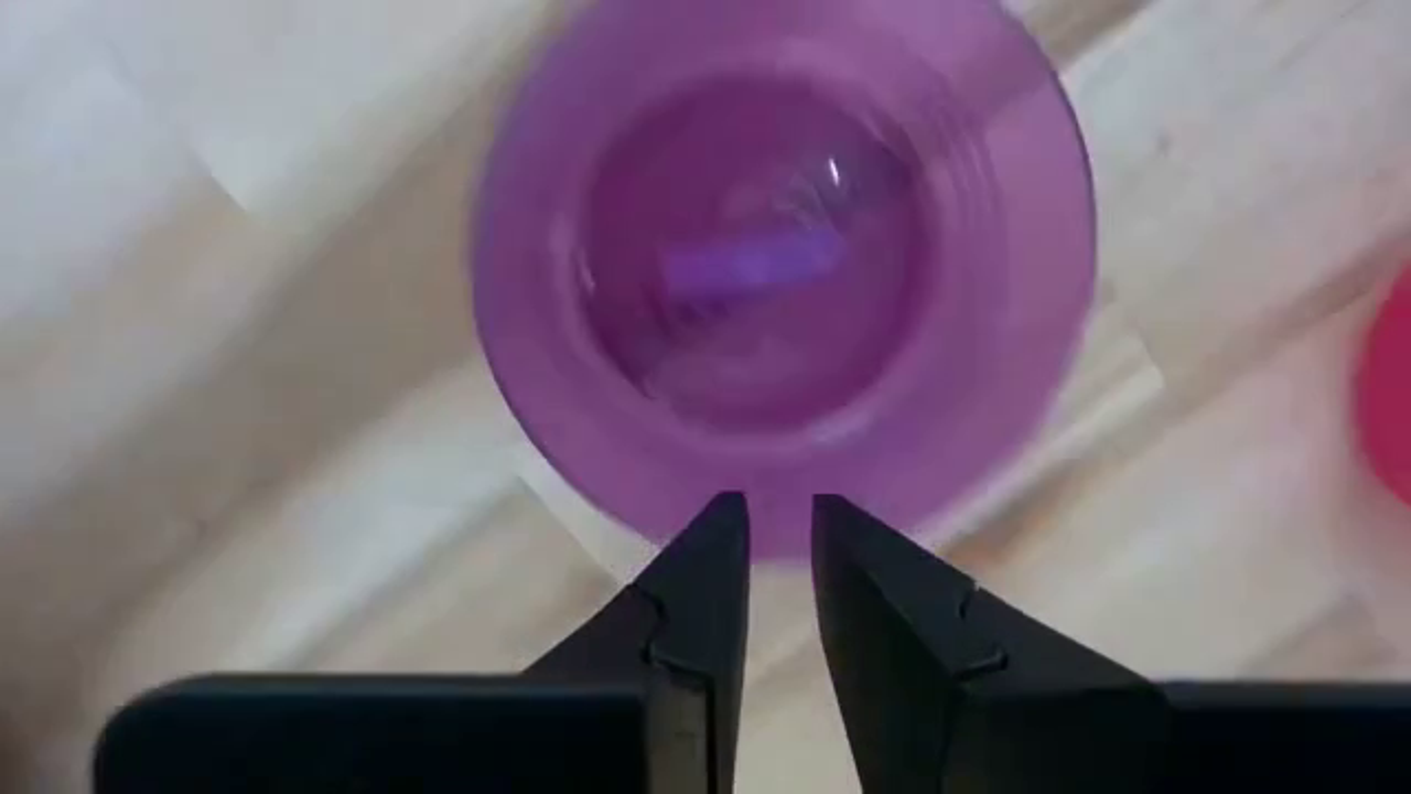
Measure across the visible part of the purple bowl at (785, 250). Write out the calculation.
Actual size ≈ 16.2 cm
Opposite edges: (475, 279), (1092, 279)
Size in pixels = 1092 − 475 = 617 px
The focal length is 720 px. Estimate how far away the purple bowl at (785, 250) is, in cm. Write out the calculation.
Depth = focal length × actual size / size in pixels = 720 × 16.2 / 617 = 18.9 cm
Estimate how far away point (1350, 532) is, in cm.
22.4
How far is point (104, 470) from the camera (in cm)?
17.7
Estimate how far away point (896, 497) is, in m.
0.204
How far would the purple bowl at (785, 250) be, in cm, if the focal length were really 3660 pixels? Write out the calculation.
Depth = focal length × actual size / size in pixels = 3660 × 16.2 / 617 = 96.1 cm
